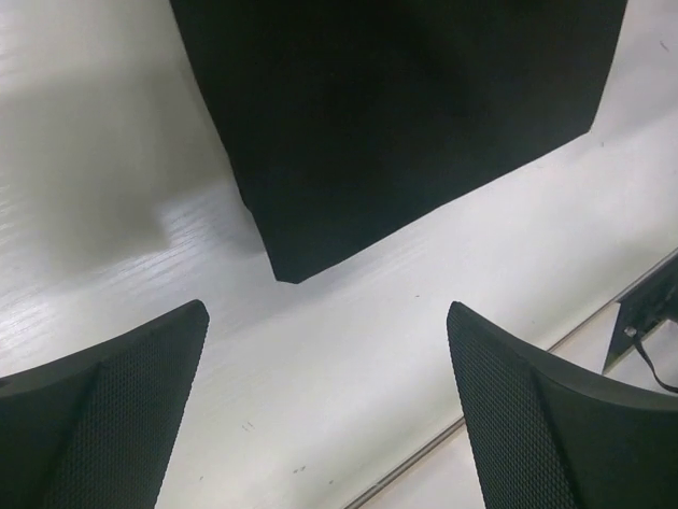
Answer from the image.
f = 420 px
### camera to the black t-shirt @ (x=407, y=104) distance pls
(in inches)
7.0 in

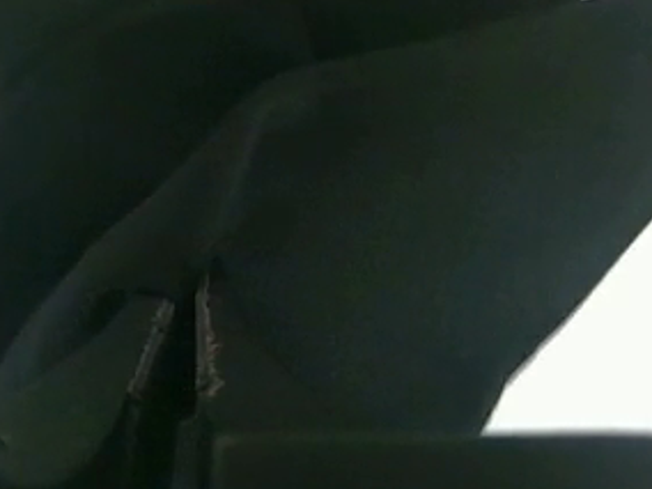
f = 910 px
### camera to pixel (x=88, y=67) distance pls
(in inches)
8.2 in

